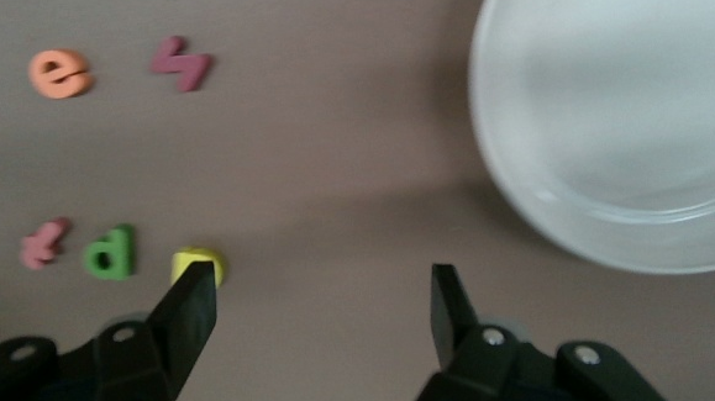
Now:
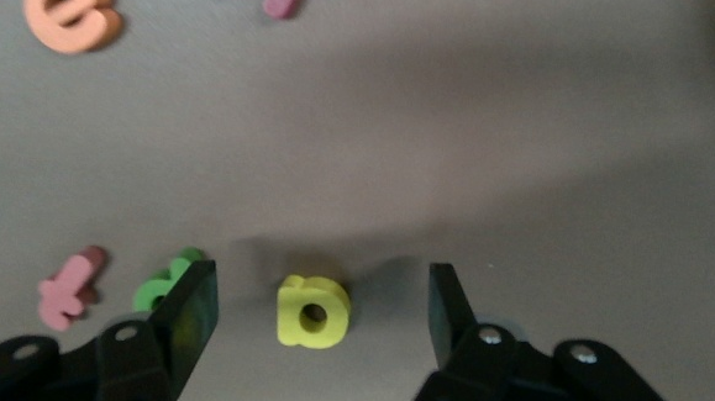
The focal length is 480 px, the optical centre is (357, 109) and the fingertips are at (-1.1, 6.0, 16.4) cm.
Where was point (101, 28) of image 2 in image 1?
[78, 85]
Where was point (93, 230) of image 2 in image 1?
[61, 206]
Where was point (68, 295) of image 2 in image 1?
[42, 247]
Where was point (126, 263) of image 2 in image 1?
[81, 229]
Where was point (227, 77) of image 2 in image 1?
[153, 121]
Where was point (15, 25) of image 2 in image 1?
[21, 76]
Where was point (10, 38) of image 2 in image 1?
[17, 84]
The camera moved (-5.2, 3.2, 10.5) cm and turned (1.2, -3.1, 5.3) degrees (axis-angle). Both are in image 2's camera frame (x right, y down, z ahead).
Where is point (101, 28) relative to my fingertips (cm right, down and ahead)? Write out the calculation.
In image 1: (78, 85)
Lens distortion: small
With the camera's turn undone = (78, 85) rotated by (-1.2, 3.1, -5.3) degrees = (111, 120)
Parallax in y = 120 - 28 = 92 px
Pixels from centre = 120 - 109 = 11 px
Depth = (focal length * move down - pixels from centre * move ahead) / parallax = (480 * 3.2 - 11 * 10.5) / 92 = (1536 - 115.5) / 92 = 1420.5 / 92 = 15.4 cm
Right of the camera = (x - centre x) * depth / focal length = (101 - 357) * 15.4 / 480 = -8.2 cm
Down from the camera = (y - centre y) * depth / focal length = (28 - 109) * 15.4 / 480 = -2.6 cm
From the fingertips = (right, down, depth) - fingertips = (-8.2, -2.6, 15.4) - (-1.1, 6.0, 16.4) = (-7.1, -8.6, -1.0) cm
Is that point where the fingertips would close? no
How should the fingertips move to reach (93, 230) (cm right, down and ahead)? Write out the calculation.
In image 1: (61, 206)
Lens distortion: small, but the parallax is too slight for a reliable depth
Depth ≈ 17.5 cm
Right of the camera ≈ -9.8 cm
Down from the camera ≈ 4.5 cm
From the fingertips = (right, down, depth) - fingertips = (-9.8, 4.5, 17.5) - (-1.1, 6.0, 16.4) = (-8.7, -1.5, 1.1) cm
Is that point where the fingertips would close? no
